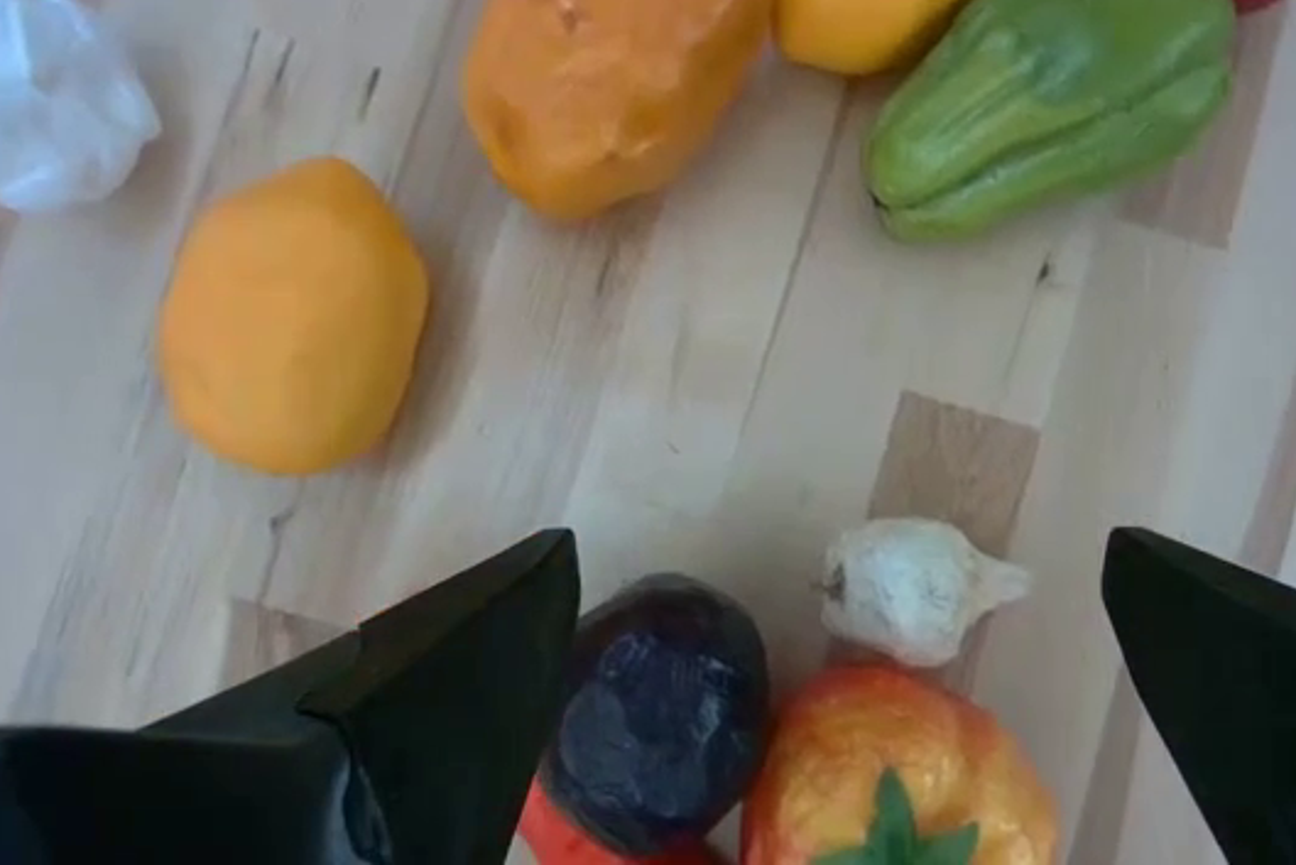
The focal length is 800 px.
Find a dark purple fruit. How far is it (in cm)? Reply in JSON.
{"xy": [657, 714], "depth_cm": 17.8}
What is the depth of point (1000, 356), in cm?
24.9
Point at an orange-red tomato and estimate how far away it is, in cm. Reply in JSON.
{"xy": [897, 780], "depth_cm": 18.1}
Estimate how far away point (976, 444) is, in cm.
24.7
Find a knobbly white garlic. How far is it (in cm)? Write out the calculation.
Location: (912, 591)
Edge pixels: (893, 657), (946, 523)
Span in the image = √((946 - 893)² + (657 - 523)²) = 144 px
Real span ≈ 3.9 cm
Distance from the camera = focal length × real span / span in the image = 800 × 3.9 / 144 = 21.7 cm
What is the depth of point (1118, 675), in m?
0.247
